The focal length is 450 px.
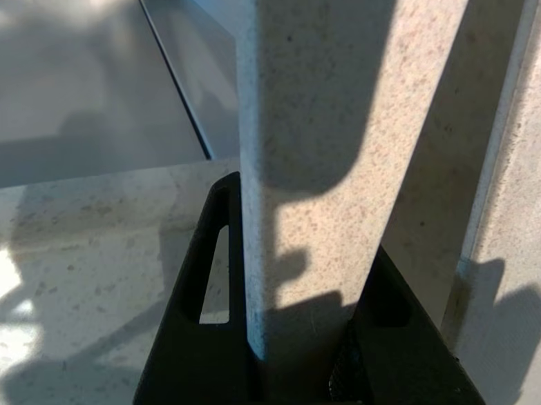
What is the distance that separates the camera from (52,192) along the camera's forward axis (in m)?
0.14

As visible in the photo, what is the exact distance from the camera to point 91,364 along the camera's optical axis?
0.15 m

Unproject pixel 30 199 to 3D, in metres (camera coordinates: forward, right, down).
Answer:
(0.135, -0.075, -0.001)

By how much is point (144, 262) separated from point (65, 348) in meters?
0.04

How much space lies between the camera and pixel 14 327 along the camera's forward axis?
0.13 meters

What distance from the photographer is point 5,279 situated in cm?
12.4

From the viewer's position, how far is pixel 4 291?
12.6 cm

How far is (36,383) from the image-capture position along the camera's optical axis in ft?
0.48

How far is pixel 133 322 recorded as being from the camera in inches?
5.82

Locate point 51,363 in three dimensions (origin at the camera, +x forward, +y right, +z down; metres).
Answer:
(0.146, -0.074, 0.055)

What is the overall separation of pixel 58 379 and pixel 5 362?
0.02 meters

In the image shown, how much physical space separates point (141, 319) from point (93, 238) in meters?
0.04

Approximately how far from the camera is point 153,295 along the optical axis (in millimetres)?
144

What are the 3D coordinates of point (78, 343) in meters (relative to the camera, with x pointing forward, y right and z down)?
(0.145, -0.064, 0.047)

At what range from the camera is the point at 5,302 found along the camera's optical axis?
0.13 meters
